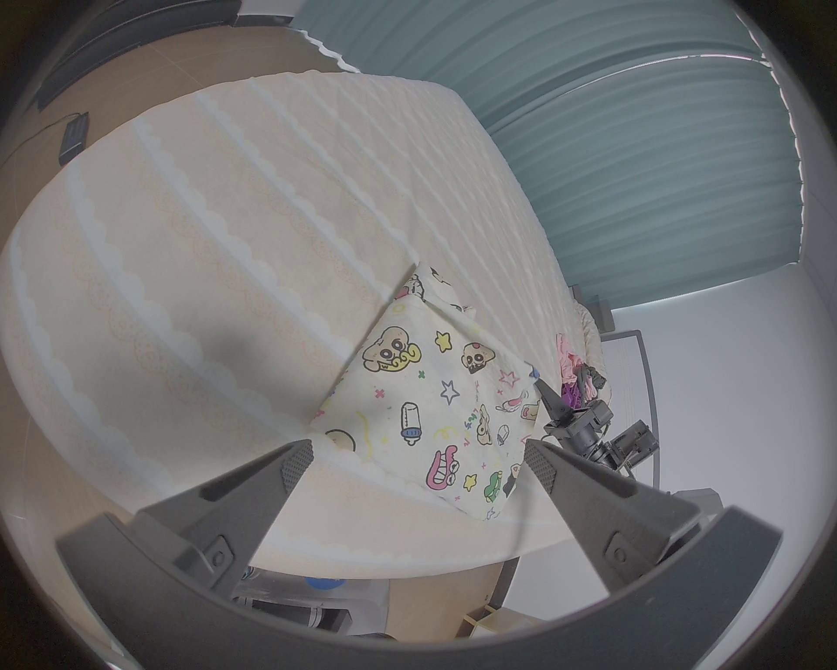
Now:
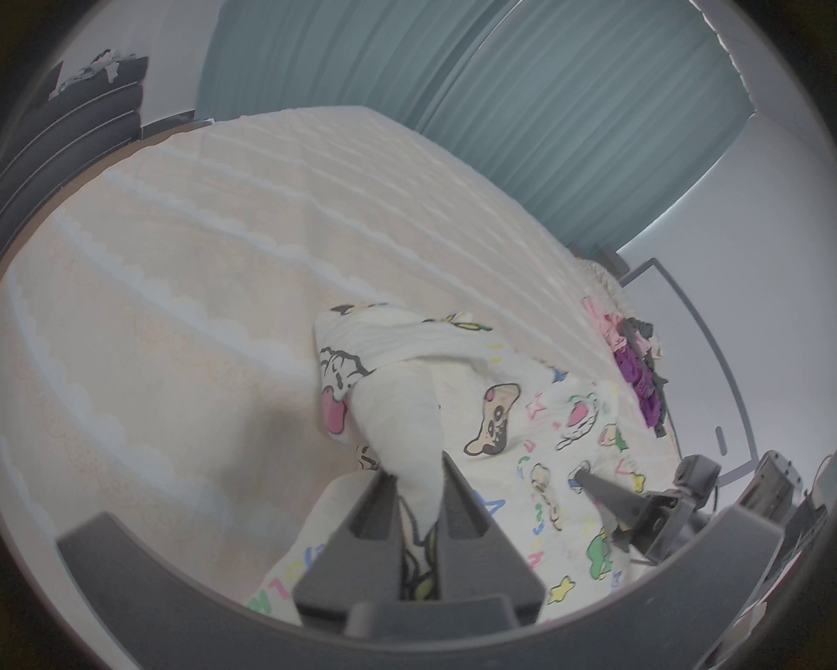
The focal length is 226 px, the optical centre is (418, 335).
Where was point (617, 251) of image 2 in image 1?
[612, 310]
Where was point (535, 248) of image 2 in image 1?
[539, 279]
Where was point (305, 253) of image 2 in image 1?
[404, 238]
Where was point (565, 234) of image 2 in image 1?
[574, 275]
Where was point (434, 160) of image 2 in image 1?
[494, 174]
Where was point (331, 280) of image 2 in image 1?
[415, 261]
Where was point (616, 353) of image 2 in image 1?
[564, 385]
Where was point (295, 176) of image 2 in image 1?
[402, 168]
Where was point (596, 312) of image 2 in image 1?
[563, 348]
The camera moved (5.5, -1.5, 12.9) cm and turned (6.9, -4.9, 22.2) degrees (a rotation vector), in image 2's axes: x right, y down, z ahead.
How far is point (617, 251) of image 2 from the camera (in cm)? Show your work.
In image 1: (612, 310)
Lens distortion: too large to triangulate
Depth by eye ≈ 145.1 cm
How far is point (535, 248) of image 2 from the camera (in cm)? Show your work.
In image 1: (539, 279)
Lens distortion: too large to triangulate
Depth by eye ≈ 58.3 cm
